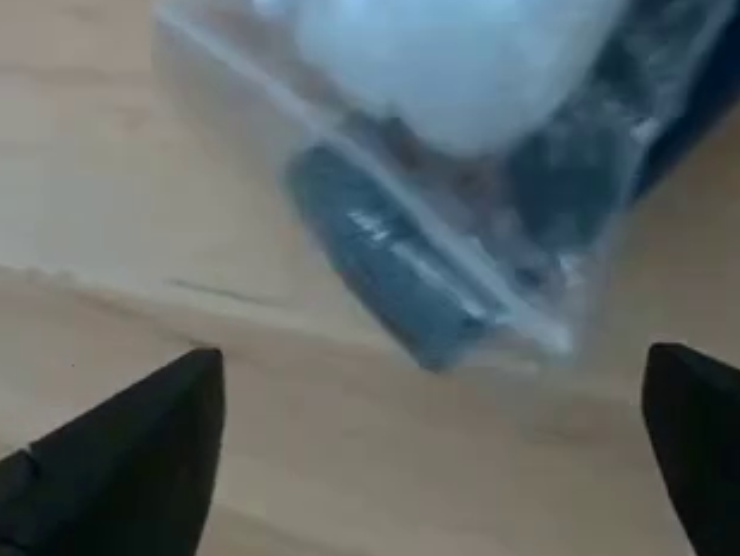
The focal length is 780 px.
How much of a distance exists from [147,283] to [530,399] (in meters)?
0.084

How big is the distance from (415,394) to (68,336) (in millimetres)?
86

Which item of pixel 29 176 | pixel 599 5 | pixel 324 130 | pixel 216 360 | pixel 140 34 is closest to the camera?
pixel 599 5

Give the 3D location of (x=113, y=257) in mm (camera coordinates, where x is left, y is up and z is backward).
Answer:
(55, 4, -169)

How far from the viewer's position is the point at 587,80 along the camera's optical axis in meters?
0.090

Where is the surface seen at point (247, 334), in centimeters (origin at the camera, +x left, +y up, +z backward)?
(2.5, -1.1, -15.9)

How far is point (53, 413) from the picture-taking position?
0.189m

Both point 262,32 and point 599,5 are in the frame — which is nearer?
point 599,5

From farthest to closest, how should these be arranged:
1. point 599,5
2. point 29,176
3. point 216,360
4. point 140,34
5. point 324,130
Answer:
point 29,176
point 140,34
point 324,130
point 216,360
point 599,5

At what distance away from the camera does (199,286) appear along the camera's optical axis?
0.161m

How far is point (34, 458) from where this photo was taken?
7.4 centimetres

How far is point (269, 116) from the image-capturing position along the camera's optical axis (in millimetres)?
145

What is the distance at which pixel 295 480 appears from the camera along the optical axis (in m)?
0.163

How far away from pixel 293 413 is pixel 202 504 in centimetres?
6.1

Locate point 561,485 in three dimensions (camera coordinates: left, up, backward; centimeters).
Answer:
(-3.3, -3.6, -13.8)

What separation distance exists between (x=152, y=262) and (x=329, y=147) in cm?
5.5

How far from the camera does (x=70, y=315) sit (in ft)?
0.586

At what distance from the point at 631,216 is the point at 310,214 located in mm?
53

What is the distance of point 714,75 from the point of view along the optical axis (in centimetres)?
9.0

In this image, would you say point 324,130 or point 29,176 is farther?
point 29,176

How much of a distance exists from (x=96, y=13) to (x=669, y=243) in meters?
0.117

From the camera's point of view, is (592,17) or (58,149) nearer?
(592,17)

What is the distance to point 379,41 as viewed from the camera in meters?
0.101
